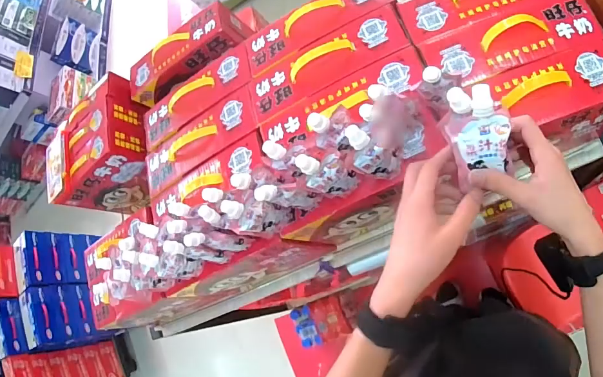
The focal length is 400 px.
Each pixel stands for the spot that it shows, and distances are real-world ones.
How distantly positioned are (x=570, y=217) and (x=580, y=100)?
209mm

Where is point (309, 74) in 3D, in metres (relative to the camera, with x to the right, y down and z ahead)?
(0.005, -0.180, 0.614)

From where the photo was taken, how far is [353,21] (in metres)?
0.596

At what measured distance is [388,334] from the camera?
1.187 feet

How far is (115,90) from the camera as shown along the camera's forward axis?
82.1cm

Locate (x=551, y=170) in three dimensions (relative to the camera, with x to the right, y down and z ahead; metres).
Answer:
(0.239, -0.022, 0.328)

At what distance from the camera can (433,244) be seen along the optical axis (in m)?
0.352

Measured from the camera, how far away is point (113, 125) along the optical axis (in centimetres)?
78.9

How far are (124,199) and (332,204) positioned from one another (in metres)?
0.681

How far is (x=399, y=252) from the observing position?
1.213 ft

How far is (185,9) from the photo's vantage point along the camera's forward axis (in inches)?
96.17

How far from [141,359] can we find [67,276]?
2.756m

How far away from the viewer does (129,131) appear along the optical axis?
836 millimetres

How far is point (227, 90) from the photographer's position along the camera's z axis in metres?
0.693

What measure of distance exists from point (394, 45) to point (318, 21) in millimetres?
151

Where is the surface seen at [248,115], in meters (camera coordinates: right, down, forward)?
(-0.093, -0.122, 0.660)
